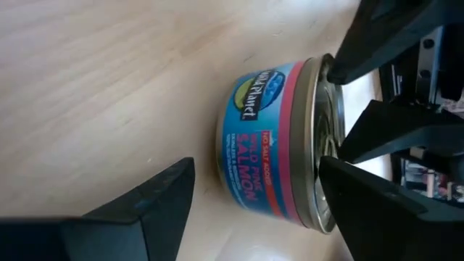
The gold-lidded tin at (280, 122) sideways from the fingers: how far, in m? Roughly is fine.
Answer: 0.01 to the right
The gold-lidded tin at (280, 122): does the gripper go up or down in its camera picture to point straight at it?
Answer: up
